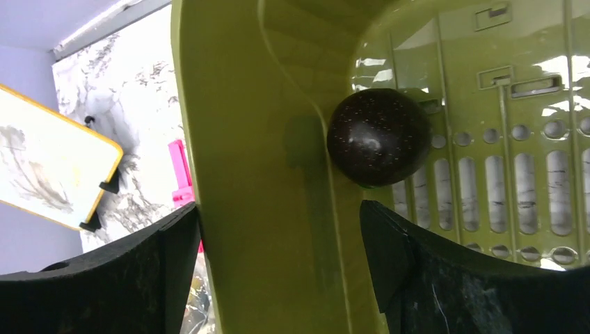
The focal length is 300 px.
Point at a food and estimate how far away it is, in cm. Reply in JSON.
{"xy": [380, 133], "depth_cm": 17.7}
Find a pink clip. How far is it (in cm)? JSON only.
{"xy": [183, 193], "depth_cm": 41.0}
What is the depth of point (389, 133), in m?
0.176
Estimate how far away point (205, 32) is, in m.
0.134
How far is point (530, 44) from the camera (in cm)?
17.5
